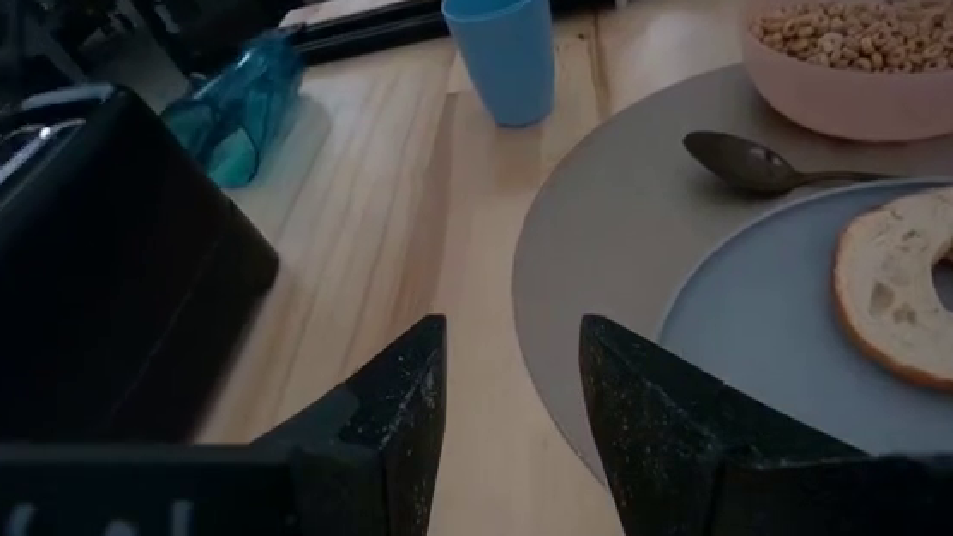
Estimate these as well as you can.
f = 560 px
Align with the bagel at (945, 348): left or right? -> right
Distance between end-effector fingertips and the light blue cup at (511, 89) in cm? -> 33.3 cm
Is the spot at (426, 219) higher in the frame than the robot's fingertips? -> yes
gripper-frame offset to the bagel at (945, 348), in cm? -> 18.9 cm right, then 6.3 cm down, then 10.7 cm forward
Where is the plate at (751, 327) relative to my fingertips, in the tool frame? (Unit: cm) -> 12.7 cm right, then 7.4 cm down, then 14.6 cm forward
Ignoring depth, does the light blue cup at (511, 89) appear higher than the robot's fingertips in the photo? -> yes
